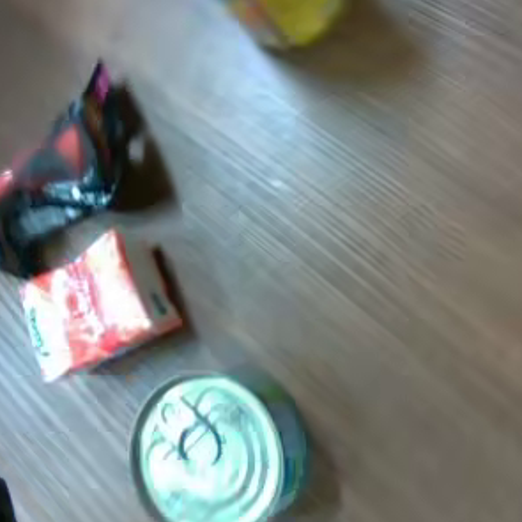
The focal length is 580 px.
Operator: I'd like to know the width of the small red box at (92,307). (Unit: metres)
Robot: 0.054 metres
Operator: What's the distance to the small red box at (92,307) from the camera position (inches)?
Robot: 10.9 inches
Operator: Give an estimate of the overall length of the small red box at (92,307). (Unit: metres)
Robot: 0.076 metres
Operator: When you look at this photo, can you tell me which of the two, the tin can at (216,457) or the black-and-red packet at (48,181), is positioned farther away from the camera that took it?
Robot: the black-and-red packet
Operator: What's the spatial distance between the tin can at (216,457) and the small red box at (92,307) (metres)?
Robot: 0.096 metres
